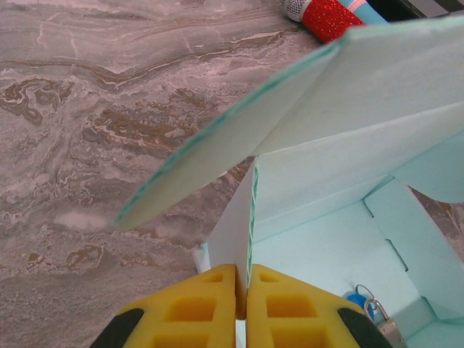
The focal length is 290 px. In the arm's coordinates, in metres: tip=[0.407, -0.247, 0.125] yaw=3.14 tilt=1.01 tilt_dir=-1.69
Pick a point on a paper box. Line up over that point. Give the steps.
Paper box: at (359, 122)
Spot straight below the gripper: (239, 281)
Offset right in the picture ≈ 0.032 m
Offset up in the picture ≈ 0.041 m
Picture right, in the arm's axes = (cos(yaw), sin(yaw)) = (cos(3.14), sin(3.14)) = (-1.000, 0.002)
Picture up, in the arm's axes = (-sin(yaw), cos(yaw)) = (-0.002, -1.000)
Move = offset right × picture right + offset up × picture up = 0.032 × (-1.000, 0.002) + 0.041 × (-0.002, -1.000) = (-0.032, -0.041) m
Goal = tip + move = (0.407, -0.247) + (-0.032, -0.041) = (0.375, -0.288) m
Distance to move = √((-0.032)² + (-0.041)²) = 0.052 m
Already lined up (within 0.02 m)? 0.052 ≥ 0.02, so no
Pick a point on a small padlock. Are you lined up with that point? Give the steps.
Small padlock: at (388, 329)
Spot straight below the gripper: (239, 281)
Offset right in the picture ≈ 0.119 m
Offset up in the picture ≈ -0.009 m
Picture right, in the arm's axes = (cos(yaw), sin(yaw)) = (cos(3.14), sin(3.14)) = (-1.000, 0.002)
Picture up, in the arm's axes = (-sin(yaw), cos(yaw)) = (-0.002, -1.000)
Move = offset right × picture right + offset up × picture up = 0.119 × (-1.000, 0.002) + (-0.009) × (-0.002, -1.000) = (-0.119, 0.009) m
Goal = tip + move = (0.407, -0.247) + (-0.119, 0.009) = (0.288, -0.238) m
Distance to move = √((-0.119)² + 0.009²) = 0.119 m
Lined up (within 0.02 m)? 0.119 ≥ 0.02, so no
